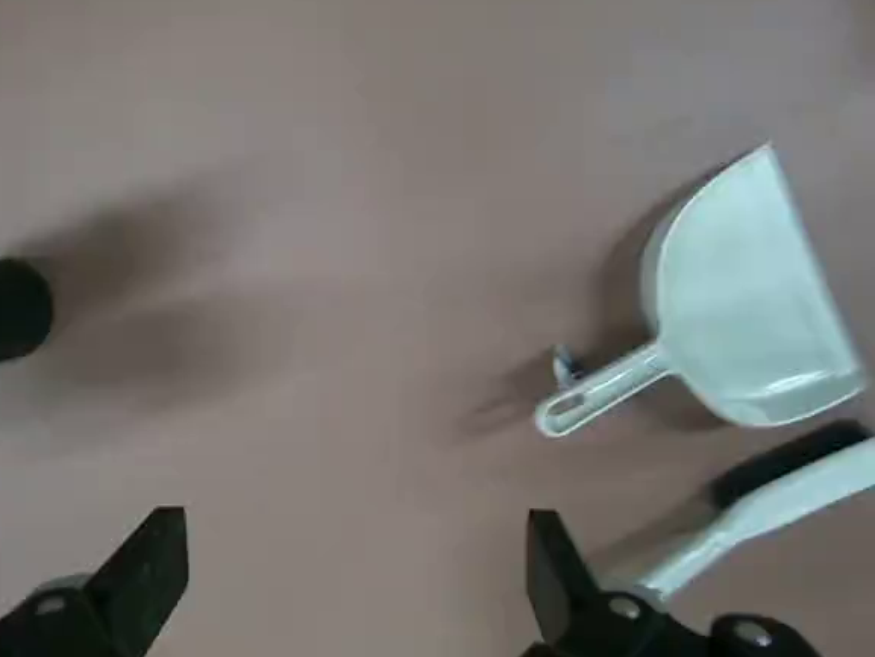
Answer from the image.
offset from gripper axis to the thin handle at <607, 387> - Right by 0.180 metres / down by 0.040 metres.
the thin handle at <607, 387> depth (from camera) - 0.486 metres.
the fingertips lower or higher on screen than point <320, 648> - Higher.
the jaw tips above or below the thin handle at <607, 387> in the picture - Below.
